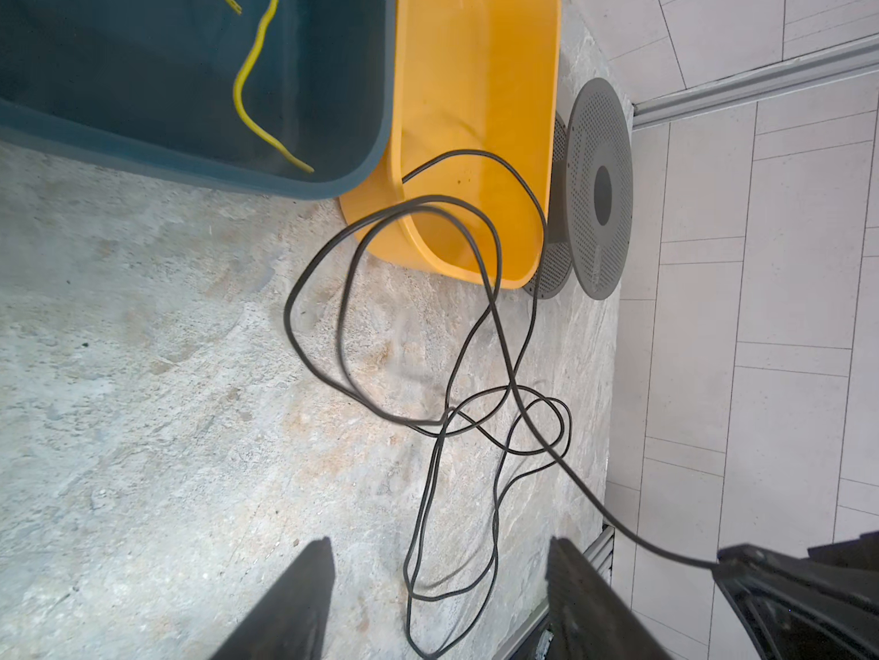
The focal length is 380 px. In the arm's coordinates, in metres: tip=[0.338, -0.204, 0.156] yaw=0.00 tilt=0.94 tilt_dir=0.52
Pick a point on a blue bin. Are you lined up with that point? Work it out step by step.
Blue bin: at (86, 65)
Going straight down, the gripper lands at: (204, 439)
Offset right in the picture ≈ -0.038 m
Offset up in the picture ≈ 0.145 m
Picture right, in the arm's axes = (cos(yaw), sin(yaw)) = (cos(0.00), sin(0.00)) = (1.000, 0.000)
Picture up, in the arm's axes = (-sin(yaw), cos(yaw)) = (0.000, 1.000)
Move = offset right * picture right + offset up * picture up = -0.038 * (1.000, 0.000) + 0.145 * (0.000, 1.000) = (-0.038, 0.145) m
New position = tip + move = (0.338, -0.204) + (-0.038, 0.145) = (0.300, -0.059) m
Distance to move = sqrt((-0.038)^2 + 0.145^2) = 0.150 m
Lined up (within 0.02 m)? 0.150 >= 0.02, so no
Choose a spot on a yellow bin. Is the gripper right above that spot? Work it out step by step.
Yellow bin: at (476, 51)
Going straight down, the gripper lands at: (204, 439)
Offset right in the picture ≈ 0.206 m
Offset up in the picture ≈ 0.261 m
Picture right, in the arm's axes = (cos(yaw), sin(yaw)) = (cos(0.00), sin(0.00)) = (1.000, 0.000)
Picture up, in the arm's axes = (-sin(yaw), cos(yaw)) = (0.000, 1.000)
Move = offset right * picture right + offset up * picture up = 0.206 * (1.000, 0.000) + 0.261 * (0.000, 1.000) = (0.206, 0.261) m
New position = tip + move = (0.338, -0.204) + (0.206, 0.261) = (0.544, 0.057) m
Distance to move = sqrt(0.206^2 + 0.261^2) = 0.333 m
Lined up (within 0.02 m)? 0.333 >= 0.02, so no
